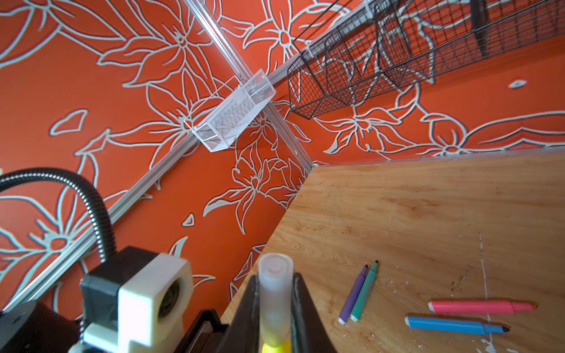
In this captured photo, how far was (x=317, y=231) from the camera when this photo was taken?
24.04 inches

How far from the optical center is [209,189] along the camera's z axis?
2.174 feet

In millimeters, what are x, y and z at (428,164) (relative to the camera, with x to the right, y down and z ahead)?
(407, -16, 527)

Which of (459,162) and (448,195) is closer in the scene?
(448,195)

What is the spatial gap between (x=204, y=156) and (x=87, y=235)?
339mm

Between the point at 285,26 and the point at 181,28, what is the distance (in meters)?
0.346

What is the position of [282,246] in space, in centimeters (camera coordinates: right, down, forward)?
(2.3, 23.7, 65.9)

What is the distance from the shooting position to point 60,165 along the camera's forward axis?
1.510ft

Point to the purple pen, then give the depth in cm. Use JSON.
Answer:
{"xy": [352, 295], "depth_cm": 41.0}

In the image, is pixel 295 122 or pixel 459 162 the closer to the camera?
pixel 459 162

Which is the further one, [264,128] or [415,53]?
[264,128]

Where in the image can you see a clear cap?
(275,284)

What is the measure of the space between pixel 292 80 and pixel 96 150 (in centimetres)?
57.8

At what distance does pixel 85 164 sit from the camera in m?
0.485

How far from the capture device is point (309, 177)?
33.32 inches

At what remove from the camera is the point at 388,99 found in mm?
524

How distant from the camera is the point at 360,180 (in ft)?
2.114

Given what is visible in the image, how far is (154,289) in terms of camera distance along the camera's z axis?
10.1cm

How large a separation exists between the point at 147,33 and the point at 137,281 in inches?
27.70
